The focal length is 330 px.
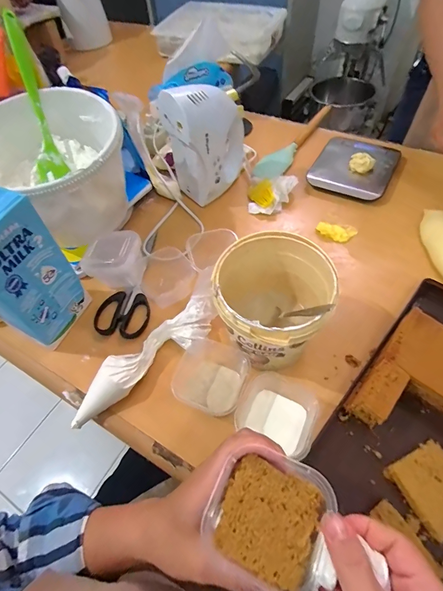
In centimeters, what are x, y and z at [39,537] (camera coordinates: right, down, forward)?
(-16.5, 21.9, 30.4)

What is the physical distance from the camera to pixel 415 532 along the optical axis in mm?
315

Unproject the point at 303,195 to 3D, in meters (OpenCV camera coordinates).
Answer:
(0.152, -0.187, 0.614)

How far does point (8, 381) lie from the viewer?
1.291 m

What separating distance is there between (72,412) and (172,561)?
3.285 ft

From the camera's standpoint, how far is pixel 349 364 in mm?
420

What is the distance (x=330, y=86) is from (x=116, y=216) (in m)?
1.710

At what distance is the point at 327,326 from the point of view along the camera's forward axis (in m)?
0.451

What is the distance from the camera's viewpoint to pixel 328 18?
6.196 feet

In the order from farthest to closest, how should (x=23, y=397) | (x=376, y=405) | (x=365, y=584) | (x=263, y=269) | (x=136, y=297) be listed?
(x=23, y=397) → (x=136, y=297) → (x=263, y=269) → (x=376, y=405) → (x=365, y=584)

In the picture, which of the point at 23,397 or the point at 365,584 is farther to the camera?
the point at 23,397

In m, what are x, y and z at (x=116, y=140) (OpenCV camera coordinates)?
(-0.137, -0.202, 0.422)

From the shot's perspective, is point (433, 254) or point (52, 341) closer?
point (52, 341)

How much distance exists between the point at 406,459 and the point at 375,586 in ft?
0.598

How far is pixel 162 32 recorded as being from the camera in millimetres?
992

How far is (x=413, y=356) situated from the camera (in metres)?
0.378

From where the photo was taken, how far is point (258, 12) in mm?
1013

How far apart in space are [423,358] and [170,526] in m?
0.309

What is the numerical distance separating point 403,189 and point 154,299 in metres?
0.486

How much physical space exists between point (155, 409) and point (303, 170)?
1.693ft

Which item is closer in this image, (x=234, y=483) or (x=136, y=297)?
(x=234, y=483)

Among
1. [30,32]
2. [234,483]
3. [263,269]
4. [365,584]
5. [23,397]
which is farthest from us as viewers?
[23,397]

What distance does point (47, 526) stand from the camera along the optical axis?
309 millimetres
